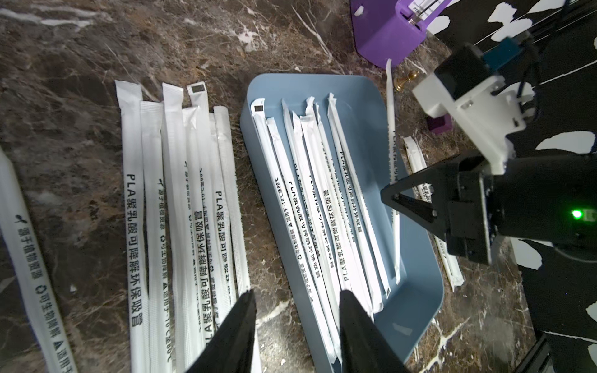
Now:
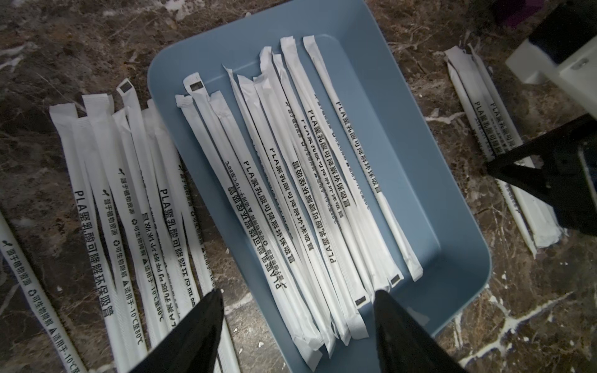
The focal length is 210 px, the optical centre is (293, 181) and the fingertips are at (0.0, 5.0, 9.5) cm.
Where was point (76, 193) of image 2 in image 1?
[129, 176]
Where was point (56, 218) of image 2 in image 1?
[91, 200]
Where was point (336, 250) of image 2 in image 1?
[349, 270]
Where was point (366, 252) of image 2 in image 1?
[369, 273]
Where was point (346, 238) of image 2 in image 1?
[356, 261]
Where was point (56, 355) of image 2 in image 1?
out of view
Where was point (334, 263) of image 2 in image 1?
[347, 281]
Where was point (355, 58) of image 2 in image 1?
[363, 124]
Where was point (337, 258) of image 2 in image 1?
[349, 277]
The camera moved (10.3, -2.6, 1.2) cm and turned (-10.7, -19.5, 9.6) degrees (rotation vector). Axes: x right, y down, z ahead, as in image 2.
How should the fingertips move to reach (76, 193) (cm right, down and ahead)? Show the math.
Same point in image 1: (129, 176)
Lens distortion: small
With the camera's turn undone = (129, 176) rotated by (10.7, 19.5, -9.6) degrees = (220, 158)
Shift in x = 220 - 76 = 144 px
Pixels from centre = 220 - 293 = -73 px
Depth = (focal length * move right - pixels from centre * move ahead) / shift = (210 * 10.3 - (-73) * 1.2) / 144 = (2163 - (-87.6)) / 144 = 2250.6 / 144 = 15.6 cm
Right of the camera = (x - centre x) * depth / focal length = (76 - 293) * 15.6 / 210 = -16.1 cm
Down from the camera = (y - centre y) * depth / focal length = (193 - 181) * 15.6 / 210 = 0.9 cm
From the fingertips = (right, down, depth) - fingertips = (-16.1, 0.9, 15.6) - (0.0, 5.0, 9.5) = (-16.1, -4.1, 6.1) cm
Would closing now pinch that exact spot? no
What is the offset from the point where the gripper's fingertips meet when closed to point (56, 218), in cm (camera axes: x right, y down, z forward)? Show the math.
Same point in image 1: (91, 200)
Lens distortion: small
With the camera's turn undone = (91, 200) rotated by (10.7, 19.5, -9.6) degrees = (200, 182)
Shift in x = 200 - 56 = 144 px
Pixels from centre = 200 - 293 = -93 px
Depth = (focal length * move right - pixels from centre * move ahead) / shift = (210 * 10.3 - (-93) * 1.2) / 144 = (2163 - (-111.6)) / 144 = 2274.6 / 144 = 15.8 cm
Right of the camera = (x - centre x) * depth / focal length = (56 - 293) * 15.8 / 210 = -17.8 cm
Down from the camera = (y - centre y) * depth / focal length = (218 - 181) * 15.8 / 210 = 2.8 cm
From the fingertips = (right, down, depth) - fingertips = (-17.8, 2.8, 15.8) - (0.0, 5.0, 9.5) = (-17.8, -2.2, 6.3) cm
Would closing now pinch that exact spot? no
